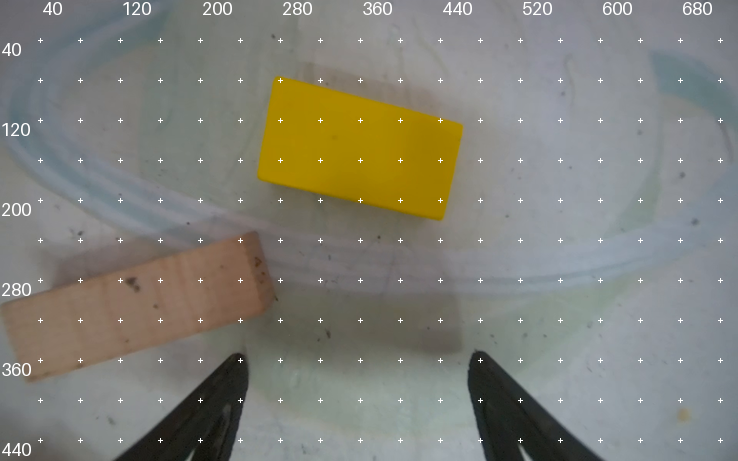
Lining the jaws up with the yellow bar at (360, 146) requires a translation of 1 mm right and 71 mm up.
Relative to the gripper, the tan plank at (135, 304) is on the left.
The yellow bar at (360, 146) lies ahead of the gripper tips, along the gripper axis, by 21 mm.
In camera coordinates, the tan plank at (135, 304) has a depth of 82 mm.
